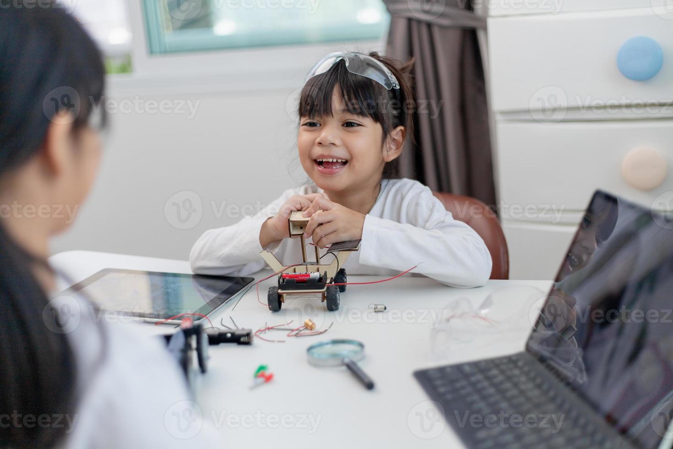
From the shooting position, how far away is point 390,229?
3.46 feet

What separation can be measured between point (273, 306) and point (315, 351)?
0.65 feet

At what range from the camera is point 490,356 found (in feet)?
2.32

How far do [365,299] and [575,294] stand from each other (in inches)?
15.1

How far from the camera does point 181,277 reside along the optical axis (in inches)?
44.5

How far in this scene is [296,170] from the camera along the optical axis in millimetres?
2160

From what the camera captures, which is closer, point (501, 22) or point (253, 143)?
point (501, 22)

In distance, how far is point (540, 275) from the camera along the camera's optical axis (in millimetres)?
1556

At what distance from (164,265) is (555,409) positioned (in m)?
0.87

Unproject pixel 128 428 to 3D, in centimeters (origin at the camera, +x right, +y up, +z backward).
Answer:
(-16, -16, -43)

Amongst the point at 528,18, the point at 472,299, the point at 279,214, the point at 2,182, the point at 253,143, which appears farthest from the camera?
the point at 253,143

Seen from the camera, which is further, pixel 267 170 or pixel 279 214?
pixel 267 170

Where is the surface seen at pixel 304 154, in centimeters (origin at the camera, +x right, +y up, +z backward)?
(-7, 16, -126)

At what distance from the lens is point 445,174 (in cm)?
190

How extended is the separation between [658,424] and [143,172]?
2.12 metres

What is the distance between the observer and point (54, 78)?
0.38 m

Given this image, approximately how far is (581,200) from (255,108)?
122 cm

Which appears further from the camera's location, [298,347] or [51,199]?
[298,347]

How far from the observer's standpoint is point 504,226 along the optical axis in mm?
1590

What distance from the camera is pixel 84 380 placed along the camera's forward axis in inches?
16.6

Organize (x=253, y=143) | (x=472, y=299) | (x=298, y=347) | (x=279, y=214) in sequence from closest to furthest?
(x=298, y=347) < (x=472, y=299) < (x=279, y=214) < (x=253, y=143)

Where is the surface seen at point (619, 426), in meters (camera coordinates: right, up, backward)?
(0.27, -0.19, -0.53)

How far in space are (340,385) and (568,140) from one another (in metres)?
1.04
